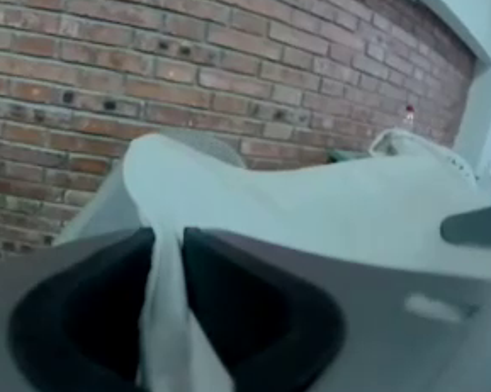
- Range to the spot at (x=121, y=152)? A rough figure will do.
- ~63 centimeters
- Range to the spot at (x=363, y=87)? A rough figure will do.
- ~92 centimeters
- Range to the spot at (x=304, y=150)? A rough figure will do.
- ~92 centimeters
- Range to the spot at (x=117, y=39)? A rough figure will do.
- ~47 centimeters
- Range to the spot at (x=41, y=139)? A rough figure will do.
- ~51 centimeters
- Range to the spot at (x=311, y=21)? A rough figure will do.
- ~68 centimeters
